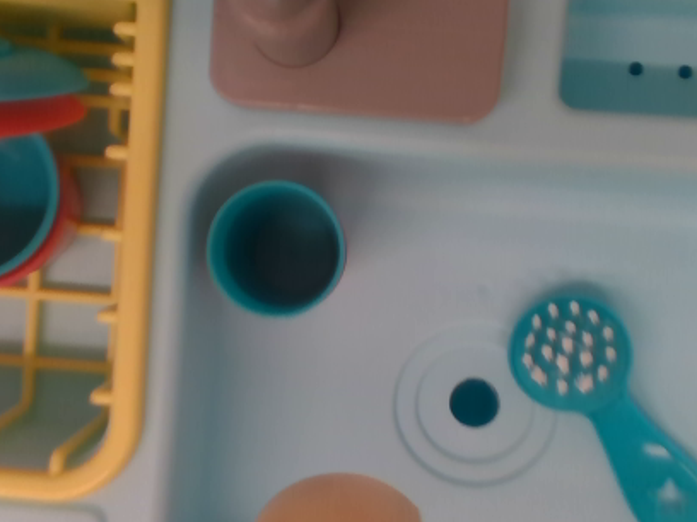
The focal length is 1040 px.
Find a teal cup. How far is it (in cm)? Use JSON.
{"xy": [275, 248], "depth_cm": 36.6}
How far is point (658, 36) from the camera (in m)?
0.346
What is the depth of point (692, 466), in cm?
36.6
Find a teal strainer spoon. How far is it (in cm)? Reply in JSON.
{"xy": [571, 343], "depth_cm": 35.1}
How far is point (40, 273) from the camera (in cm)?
38.2
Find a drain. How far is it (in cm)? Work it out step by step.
Position in the image: (465, 418)
Edge pixels: (430, 341), (506, 476)
Size in the image = sqrt((506 - 430)^2 + (476 - 341)^2) = 155 px
Actual size ≈ 5.6 cm
Distance = focal length * actual size / size in the image = 1040 * 5.6 / 155 = 37.6 cm
